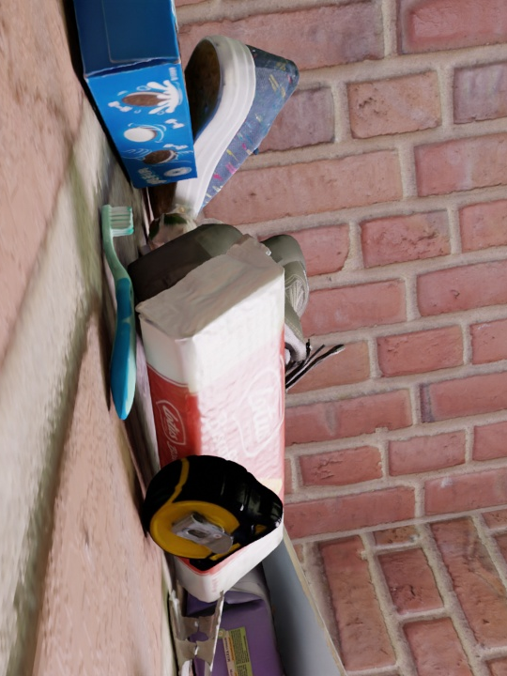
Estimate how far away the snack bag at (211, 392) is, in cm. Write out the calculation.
Opposite edges: (206, 260), (250, 571)
Physical size ≈ 17.6 cm
Size in the image = sqrt((250 - 206)^2 + (571 - 260)^2) = 314 px
Focal length ≈ 860 px
Distance from the camera = focal length * physical size / size in the image = 860 * 17.6 / 314 = 48.2 cm
